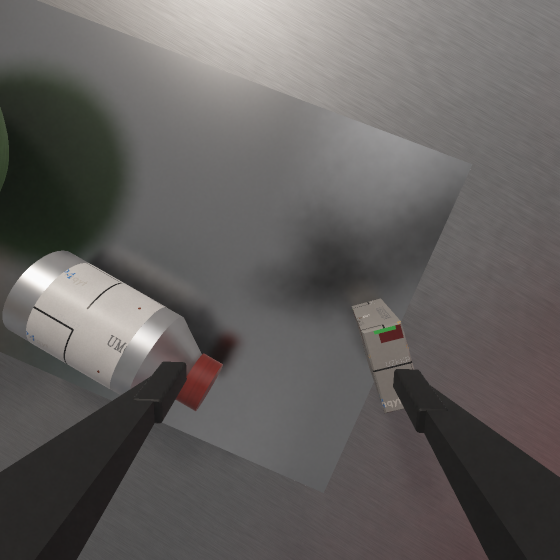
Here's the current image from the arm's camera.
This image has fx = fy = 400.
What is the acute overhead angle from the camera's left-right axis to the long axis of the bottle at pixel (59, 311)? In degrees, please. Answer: Around 29°.
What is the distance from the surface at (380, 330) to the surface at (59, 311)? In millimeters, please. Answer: Around 162 millimeters.
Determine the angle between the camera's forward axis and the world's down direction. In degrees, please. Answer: Around 9°.
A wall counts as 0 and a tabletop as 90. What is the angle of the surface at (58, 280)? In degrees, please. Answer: Around 45°.
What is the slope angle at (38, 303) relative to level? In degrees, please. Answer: Around 13°.
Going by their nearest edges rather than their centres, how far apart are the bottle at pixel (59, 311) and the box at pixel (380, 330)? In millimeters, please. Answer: Around 81 millimeters.
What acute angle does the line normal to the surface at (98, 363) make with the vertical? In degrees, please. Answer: Around 13°.
